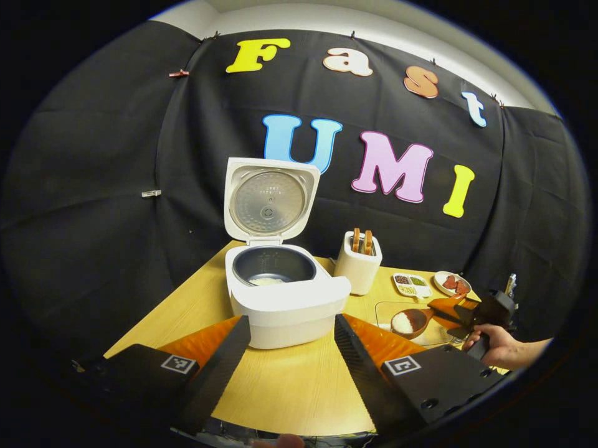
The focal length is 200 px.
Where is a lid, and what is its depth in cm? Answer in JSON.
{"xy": [271, 185], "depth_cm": 46.7}
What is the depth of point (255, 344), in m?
0.32
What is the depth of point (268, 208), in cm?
50.7
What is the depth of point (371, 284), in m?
0.57
